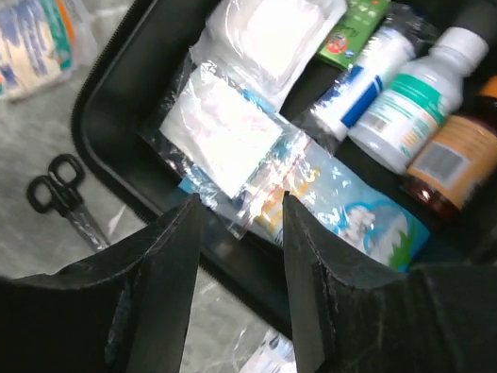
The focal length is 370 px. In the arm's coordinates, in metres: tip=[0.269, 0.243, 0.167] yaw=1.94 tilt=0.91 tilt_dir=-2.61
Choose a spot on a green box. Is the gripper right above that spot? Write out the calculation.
Green box: at (348, 37)
Where the gripper would land: (284, 183)
Error right in the image ≈ 0.047 m
Error up in the image ≈ 0.105 m
Image right, in the arm's axes = (cos(yaw), sin(yaw)) = (cos(1.94), sin(1.94)) = (-0.361, 0.933)
Image up, in the arm's axes = (-sin(yaw), cos(yaw)) = (-0.933, -0.361)
Move = error right × image right + error up × image up = 0.047 × (-0.361, 0.933) + 0.105 × (-0.933, -0.361) = (-0.115, 0.006) m
Target = tip + move = (0.269, 0.243) + (-0.115, 0.006) = (0.154, 0.249) m
Length of the move = √((-0.115)² + 0.006²) = 0.115 m
Lined up (within 0.02 m)? 0.115 ≥ 0.02, so no
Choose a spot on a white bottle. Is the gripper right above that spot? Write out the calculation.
White bottle: at (423, 93)
Where the gripper would land: (284, 183)
Error right in the image ≈ 0.092 m
Error up in the image ≈ 0.059 m
Image right, in the arm's axes = (cos(yaw), sin(yaw)) = (cos(1.94), sin(1.94)) = (-0.361, 0.933)
Image up, in the arm's axes = (-sin(yaw), cos(yaw)) = (-0.933, -0.361)
Move = error right × image right + error up × image up = 0.092 × (-0.361, 0.933) + 0.059 × (-0.933, -0.361) = (-0.088, 0.065) m
Target = tip + move = (0.269, 0.243) + (-0.088, 0.065) = (0.181, 0.308) m
Length of the move = √((-0.088)² + 0.065²) = 0.109 m
Lined up (within 0.02 m)? 0.109 ≥ 0.02, so no
